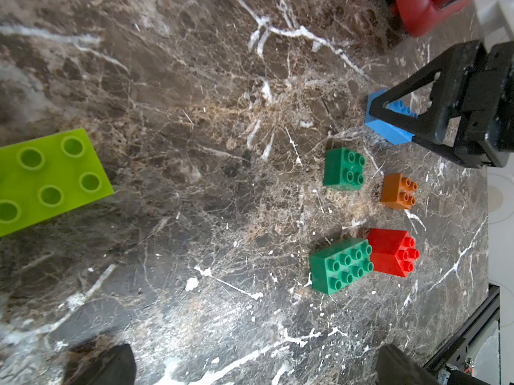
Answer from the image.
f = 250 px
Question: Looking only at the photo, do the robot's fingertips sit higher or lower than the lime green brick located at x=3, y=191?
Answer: lower

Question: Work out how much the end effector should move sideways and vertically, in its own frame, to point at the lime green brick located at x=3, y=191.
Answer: left: 10.3 cm and up: 5.0 cm

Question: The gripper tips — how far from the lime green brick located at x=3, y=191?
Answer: around 12.0 cm

